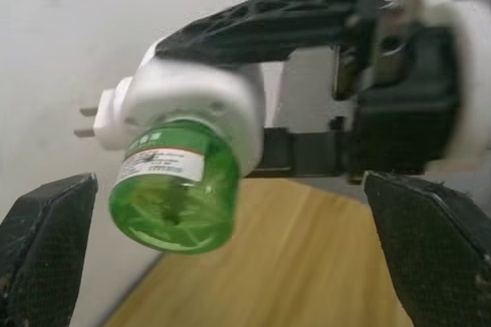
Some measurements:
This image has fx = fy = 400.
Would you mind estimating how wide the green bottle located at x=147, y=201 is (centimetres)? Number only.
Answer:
3.6
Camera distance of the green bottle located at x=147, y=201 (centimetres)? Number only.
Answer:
11.7
